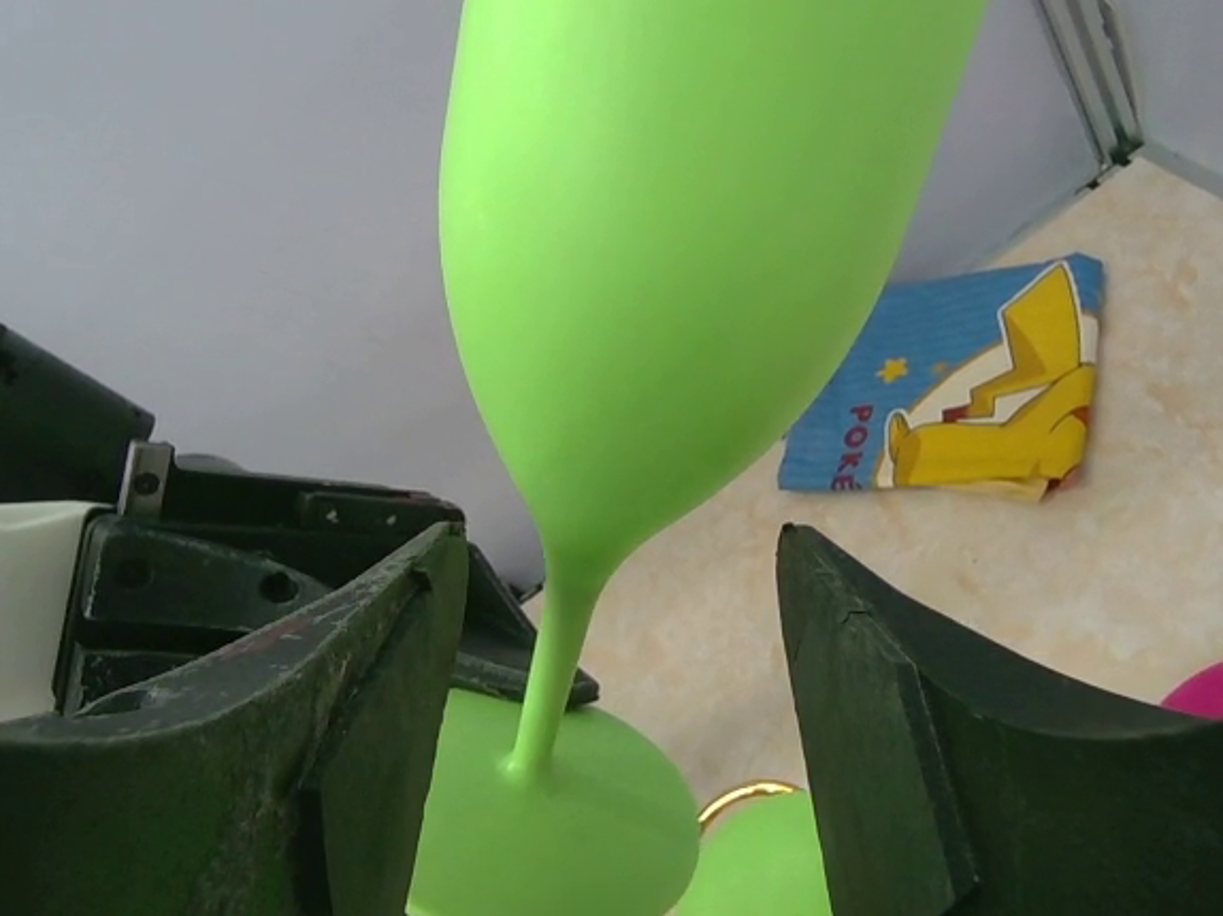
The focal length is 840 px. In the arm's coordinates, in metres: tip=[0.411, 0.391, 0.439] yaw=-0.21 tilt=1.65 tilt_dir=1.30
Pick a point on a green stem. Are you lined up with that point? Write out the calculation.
Green stem: at (567, 612)
Where the gripper would land if lowered vertically: (624, 524)
Offset right in the image ~ -0.018 m
Offset up in the image ~ -0.008 m
Image right, in the arm's axes = (cos(yaw), sin(yaw)) = (cos(-0.21), sin(-0.21)) = (0.978, -0.208)
Image up, in the arm's axes = (-sin(yaw), cos(yaw)) = (0.208, 0.978)
Move = offset right * image right + offset up * image up = -0.018 * (0.978, -0.208) + (-0.008) * (0.208, 0.978) = (-0.019, -0.004) m
Target = tip + move = (0.411, 0.391) + (-0.019, -0.004) = (0.392, 0.387) m
Distance to move = sqrt((-0.019)**2 + (-0.004)**2) = 0.019 m
Lined up (within 0.02 m)? 0.019 < 0.02, so yes
